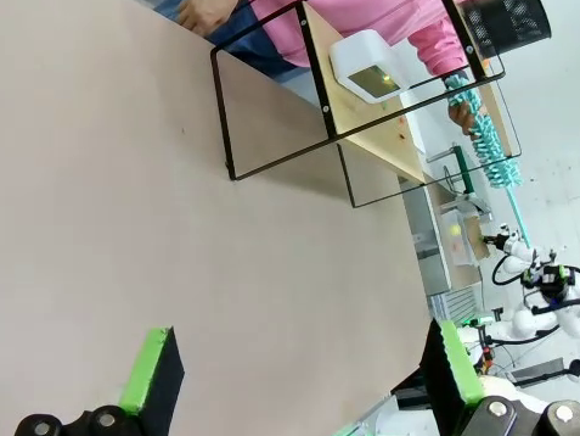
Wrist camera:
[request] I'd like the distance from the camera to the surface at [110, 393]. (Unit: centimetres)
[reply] 31.0 centimetres
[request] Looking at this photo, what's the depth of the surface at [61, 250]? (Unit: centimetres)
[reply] 31.6 centimetres
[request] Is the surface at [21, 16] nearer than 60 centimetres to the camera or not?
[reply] yep
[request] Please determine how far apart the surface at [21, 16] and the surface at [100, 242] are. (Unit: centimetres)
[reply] 23.2 centimetres
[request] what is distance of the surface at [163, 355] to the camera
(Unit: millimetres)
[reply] 122 millimetres
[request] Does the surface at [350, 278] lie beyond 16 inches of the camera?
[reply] yep
